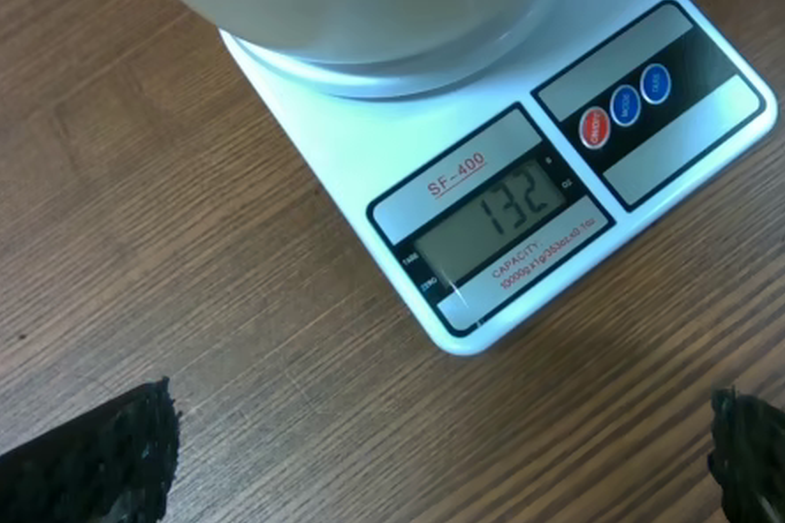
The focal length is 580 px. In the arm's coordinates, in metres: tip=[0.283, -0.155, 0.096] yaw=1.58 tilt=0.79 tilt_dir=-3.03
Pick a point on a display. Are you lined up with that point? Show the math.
Display: at (520, 198)
Where the gripper would land if lowered vertically: (485, 417)
Error right in the picture ≈ 0.013 m
Error up in the picture ≈ 0.072 m
Picture right, in the arm's axes = (cos(yaw), sin(yaw)) = (cos(1.58), sin(1.58)) = (-0.009, 1.000)
Picture up, in the arm's axes = (-sin(yaw), cos(yaw)) = (-1.000, -0.009)
Move = error right × picture right + error up × picture up = 0.013 × (-0.009, 1.000) + 0.072 × (-1.000, -0.009) = (-0.072, 0.012) m
Goal = tip + move = (0.283, -0.155) + (-0.072, 0.012) = (0.211, -0.143) m
Distance to move = √((-0.072)² + 0.012²) = 0.073 m
Lined up (within 0.02 m)? 0.073 ≥ 0.02, so no
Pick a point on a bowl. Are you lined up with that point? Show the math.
Bowl: at (382, 13)
Where the gripper would land if lowered vertically: (485, 417)
Error right in the picture ≈ -0.022 m
Error up in the picture ≈ 0.097 m
Picture right, in the arm's axes = (cos(yaw), sin(yaw)) = (cos(1.58), sin(1.58)) = (-0.009, 1.000)
Picture up, in the arm's axes = (-sin(yaw), cos(yaw)) = (-1.000, -0.009)
Move = error right × picture right + error up × picture up = -0.022 × (-0.009, 1.000) + 0.097 × (-1.000, -0.009) = (-0.097, -0.023) m
Goal = tip + move = (0.283, -0.155) + (-0.097, -0.023) = (0.186, -0.178) m
Distance to move = √((-0.097)² + (-0.023)²) = 0.100 m
Lined up (within 0.02 m)? 0.100 ≥ 0.02, so no
